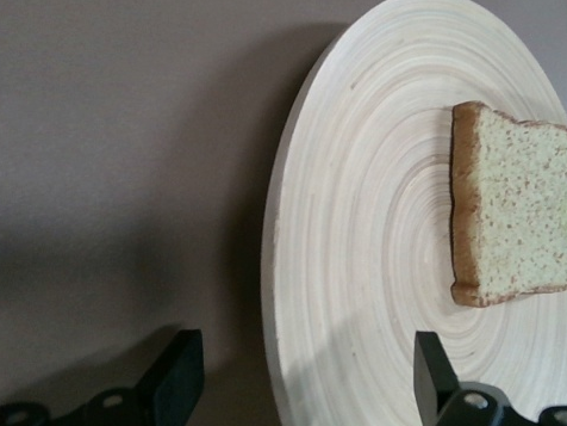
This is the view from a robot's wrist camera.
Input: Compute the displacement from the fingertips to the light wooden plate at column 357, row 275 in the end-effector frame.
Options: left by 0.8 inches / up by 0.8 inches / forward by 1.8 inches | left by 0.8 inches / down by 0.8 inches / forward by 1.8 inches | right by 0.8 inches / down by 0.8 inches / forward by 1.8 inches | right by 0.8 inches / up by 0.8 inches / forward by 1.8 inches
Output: right by 0.8 inches / up by 0.8 inches / forward by 1.8 inches
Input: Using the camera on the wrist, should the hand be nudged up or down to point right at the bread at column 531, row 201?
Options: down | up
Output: up
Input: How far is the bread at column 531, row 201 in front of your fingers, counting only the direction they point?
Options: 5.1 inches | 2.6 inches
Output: 5.1 inches
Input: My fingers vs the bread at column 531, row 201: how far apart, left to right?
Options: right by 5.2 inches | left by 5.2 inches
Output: right by 5.2 inches
